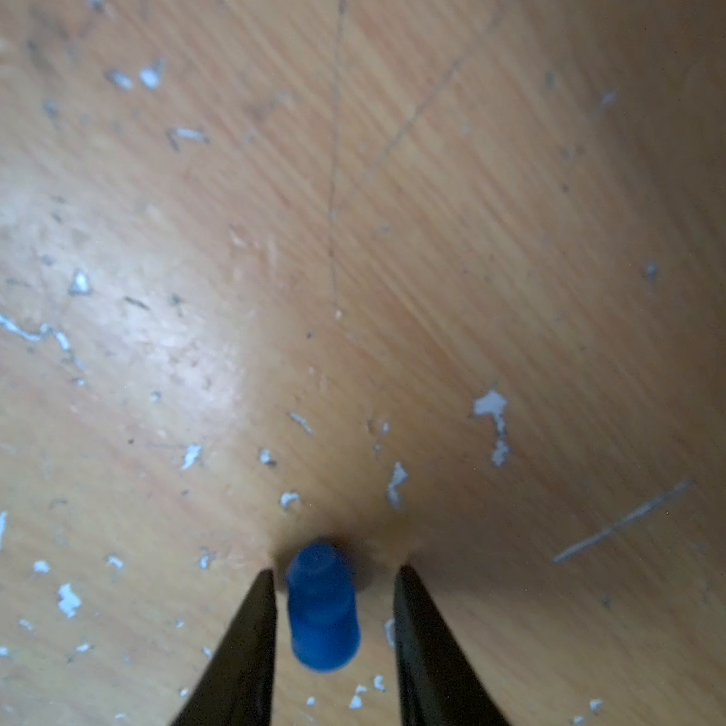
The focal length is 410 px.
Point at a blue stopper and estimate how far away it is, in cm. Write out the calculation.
Location: (324, 618)
Opposite edges: (288, 610), (355, 602)
Apparent size = √((355 − 288)² + (610 − 602)²) = 67 px
True size ≈ 1.4 cm
Depth = focal length × true size ÷ apparent size = 410 × 1.4 ÷ 67 = 8.6 cm
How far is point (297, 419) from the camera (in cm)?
8.0
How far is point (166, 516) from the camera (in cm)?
9.1
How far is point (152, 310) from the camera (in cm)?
7.4
